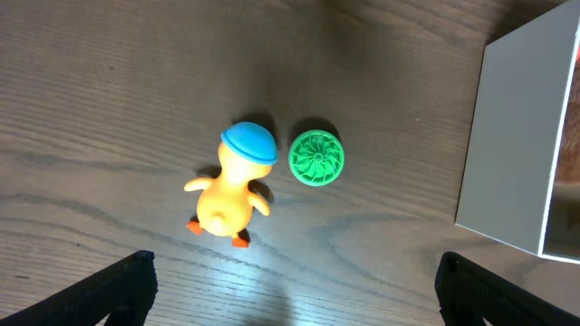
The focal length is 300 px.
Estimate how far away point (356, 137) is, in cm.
29.7
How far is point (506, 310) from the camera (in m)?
0.06
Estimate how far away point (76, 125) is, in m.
0.29
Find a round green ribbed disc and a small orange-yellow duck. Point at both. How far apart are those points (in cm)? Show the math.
Round green ribbed disc: pixel (317, 152), depth ≈ 26.8 cm
Small orange-yellow duck: pixel (228, 202), depth ≈ 25.3 cm
Gap across the image ≈ 8.9 cm
Depth gap = 26.8 - 25.3 = 1.5 cm
Straight-line distance = √(gap across the image² + depth gap²) = √(8.9² + 1.5²) = 9.0 cm
